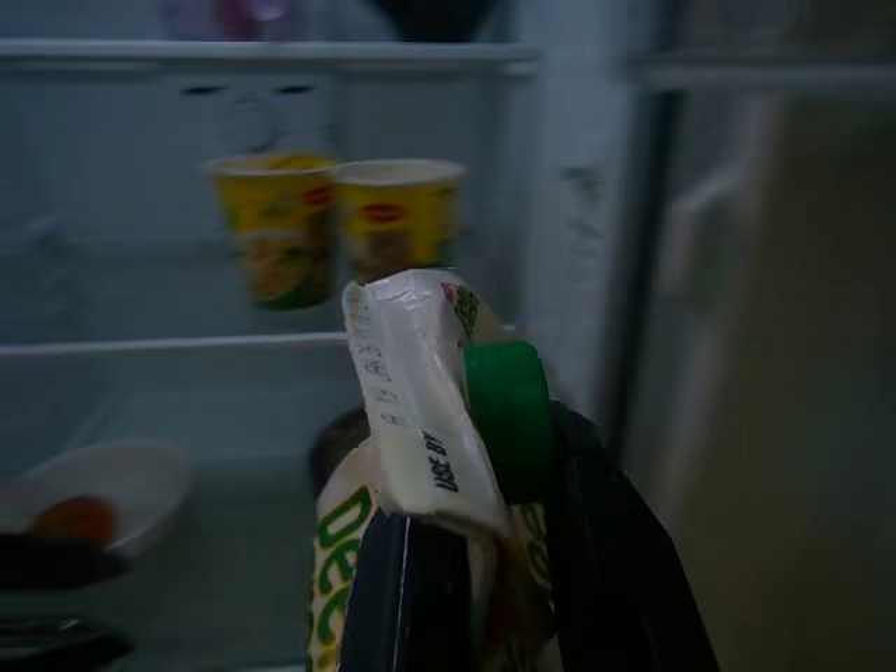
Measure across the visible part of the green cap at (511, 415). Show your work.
Physical size ~ 2.6 cm
Edge pixels: (501, 343), (525, 502)
Apparent size = sqrt((525 - 501)**2 + (502 - 343)**2) = 161 px
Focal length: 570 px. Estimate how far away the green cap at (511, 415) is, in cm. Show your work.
Distance from the camera = focal length * physical size / apparent size = 570 * 2.6 / 161 = 9.2 cm
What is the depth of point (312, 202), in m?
0.39
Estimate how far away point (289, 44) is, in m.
0.33
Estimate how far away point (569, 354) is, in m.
0.31
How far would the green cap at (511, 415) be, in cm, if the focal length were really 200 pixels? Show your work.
Distance from the camera = focal length * physical size / apparent size = 200 * 2.6 / 161 = 3.2 cm
